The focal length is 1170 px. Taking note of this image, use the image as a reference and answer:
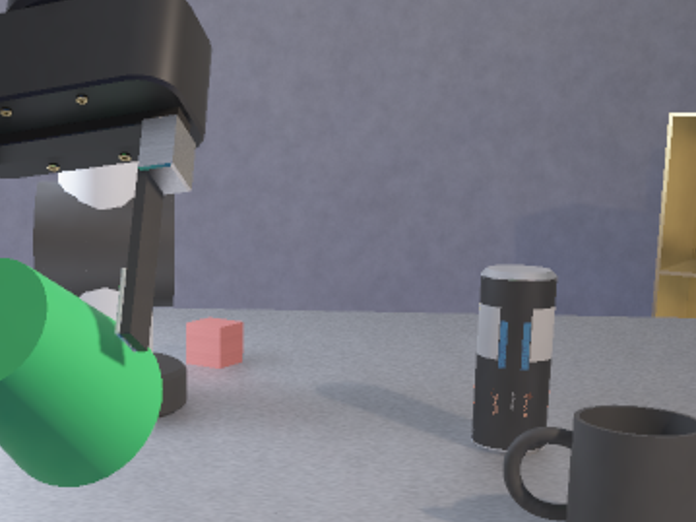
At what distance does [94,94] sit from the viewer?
0.45m

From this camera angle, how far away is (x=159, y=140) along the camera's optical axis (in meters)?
0.45

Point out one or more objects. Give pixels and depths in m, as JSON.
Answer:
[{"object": "can", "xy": [512, 354], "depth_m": 0.863}, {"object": "cup", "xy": [41, 371], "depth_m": 0.392}, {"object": "mug", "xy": [623, 486], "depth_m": 0.656}]

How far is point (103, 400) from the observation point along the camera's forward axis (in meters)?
0.42

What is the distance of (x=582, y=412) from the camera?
0.70 metres

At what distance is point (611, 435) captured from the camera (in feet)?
2.15

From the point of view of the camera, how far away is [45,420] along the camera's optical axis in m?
0.41

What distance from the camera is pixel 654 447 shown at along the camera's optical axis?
650mm

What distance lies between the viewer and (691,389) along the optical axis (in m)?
1.12

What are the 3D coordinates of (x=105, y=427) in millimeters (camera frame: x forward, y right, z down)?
(428, -90, 62)

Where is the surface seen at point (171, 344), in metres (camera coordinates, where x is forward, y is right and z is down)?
(1.237, -0.187, 0.088)
